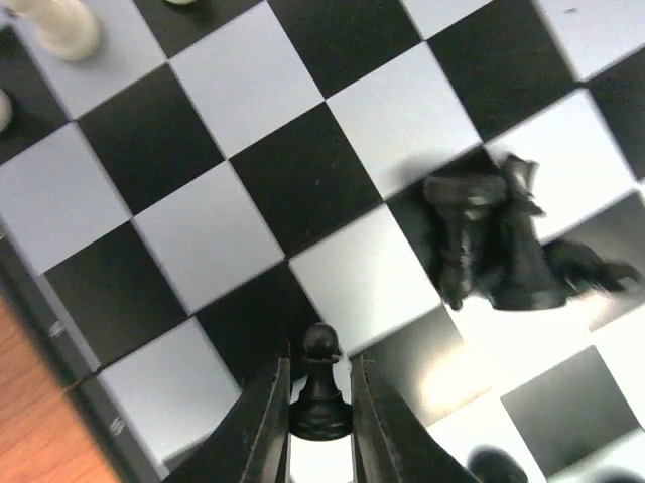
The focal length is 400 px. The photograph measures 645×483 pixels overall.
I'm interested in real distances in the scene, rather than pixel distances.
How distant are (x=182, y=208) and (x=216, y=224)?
1.0 centimetres

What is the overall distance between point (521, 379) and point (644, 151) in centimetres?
7.2

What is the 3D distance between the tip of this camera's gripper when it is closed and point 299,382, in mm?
19

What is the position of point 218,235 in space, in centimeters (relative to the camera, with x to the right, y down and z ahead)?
(-2.8, -0.2, 11.0)

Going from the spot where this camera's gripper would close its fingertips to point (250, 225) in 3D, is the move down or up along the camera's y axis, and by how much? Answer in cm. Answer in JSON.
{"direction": "up", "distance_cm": 3.9}

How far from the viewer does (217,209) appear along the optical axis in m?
0.110

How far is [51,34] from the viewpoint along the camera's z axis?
0.327 ft

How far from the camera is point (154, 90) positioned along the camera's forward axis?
4.25 inches

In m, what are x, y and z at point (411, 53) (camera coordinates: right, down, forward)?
(0.025, -0.052, 0.107)

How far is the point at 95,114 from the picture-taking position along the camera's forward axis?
4.28 inches

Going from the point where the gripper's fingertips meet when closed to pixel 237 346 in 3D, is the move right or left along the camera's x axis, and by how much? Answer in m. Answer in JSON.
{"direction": "left", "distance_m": 0.024}

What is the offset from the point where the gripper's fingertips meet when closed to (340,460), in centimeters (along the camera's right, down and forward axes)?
(0.5, 2.9, 1.8)

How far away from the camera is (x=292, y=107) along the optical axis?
0.108 metres

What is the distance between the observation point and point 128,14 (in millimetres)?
107

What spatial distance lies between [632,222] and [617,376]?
0.044 meters

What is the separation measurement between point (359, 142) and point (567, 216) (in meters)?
0.062

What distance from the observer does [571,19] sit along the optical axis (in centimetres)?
10.6

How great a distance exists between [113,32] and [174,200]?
4.9 centimetres

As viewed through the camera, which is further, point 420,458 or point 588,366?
point 588,366

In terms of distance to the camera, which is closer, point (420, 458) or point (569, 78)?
point (420, 458)

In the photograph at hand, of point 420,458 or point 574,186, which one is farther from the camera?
point 574,186

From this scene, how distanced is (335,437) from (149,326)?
0.061 meters

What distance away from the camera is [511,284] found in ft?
0.317

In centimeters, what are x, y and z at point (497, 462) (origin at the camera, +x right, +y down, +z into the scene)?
(5.0, 6.2, 11.0)

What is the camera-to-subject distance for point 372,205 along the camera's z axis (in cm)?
10.9
